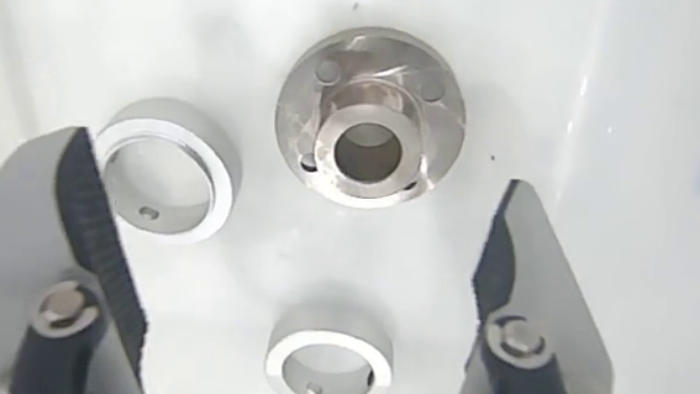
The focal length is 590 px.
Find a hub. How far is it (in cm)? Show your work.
Location: (372, 132)
Edges: (278, 117), (464, 117)
Apparent span = 464 - 278 = 186 px
Physical span ≈ 5.1 cm
Depth = focal length · physical span / apparent span = 590 · 5.1 / 186 = 16.2 cm
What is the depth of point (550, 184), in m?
0.183
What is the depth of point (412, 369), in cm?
23.1
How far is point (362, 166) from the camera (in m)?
0.165
